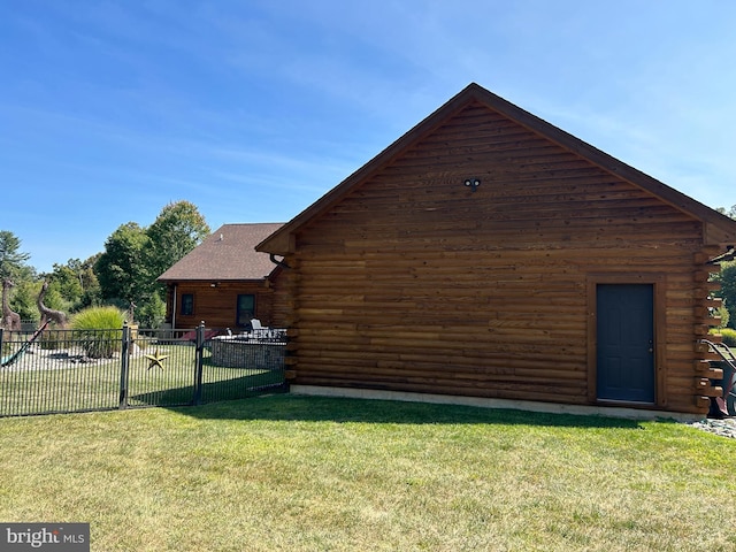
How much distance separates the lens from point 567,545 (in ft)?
11.4

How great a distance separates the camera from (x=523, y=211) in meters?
8.68

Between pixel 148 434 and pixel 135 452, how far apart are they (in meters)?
0.91

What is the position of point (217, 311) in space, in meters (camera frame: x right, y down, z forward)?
(-7.96, 1.86, 22.83)

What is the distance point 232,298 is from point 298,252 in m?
13.8

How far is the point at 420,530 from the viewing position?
3.69 meters

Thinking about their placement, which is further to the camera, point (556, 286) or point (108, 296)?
point (108, 296)

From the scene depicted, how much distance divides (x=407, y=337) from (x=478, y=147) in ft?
14.2

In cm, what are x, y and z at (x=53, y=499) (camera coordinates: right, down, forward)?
(-305, 217, 418)

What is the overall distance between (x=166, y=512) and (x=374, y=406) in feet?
16.7

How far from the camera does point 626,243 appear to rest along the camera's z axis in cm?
802

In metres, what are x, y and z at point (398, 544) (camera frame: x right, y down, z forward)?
(0.24, 2.16, 3.46)

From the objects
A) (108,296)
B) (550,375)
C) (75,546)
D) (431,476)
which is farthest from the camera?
(108,296)

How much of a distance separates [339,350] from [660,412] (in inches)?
247

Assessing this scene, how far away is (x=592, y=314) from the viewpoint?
8.12 meters

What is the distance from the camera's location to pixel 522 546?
346cm

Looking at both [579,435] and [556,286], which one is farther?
[556,286]

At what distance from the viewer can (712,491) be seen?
464cm

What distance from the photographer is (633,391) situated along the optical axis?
7.97 m

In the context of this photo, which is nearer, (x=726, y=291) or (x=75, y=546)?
(x=75, y=546)

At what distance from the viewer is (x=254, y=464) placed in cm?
530

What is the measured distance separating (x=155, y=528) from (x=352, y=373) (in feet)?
20.2

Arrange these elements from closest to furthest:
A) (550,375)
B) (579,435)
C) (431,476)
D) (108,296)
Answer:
(431,476) < (579,435) < (550,375) < (108,296)
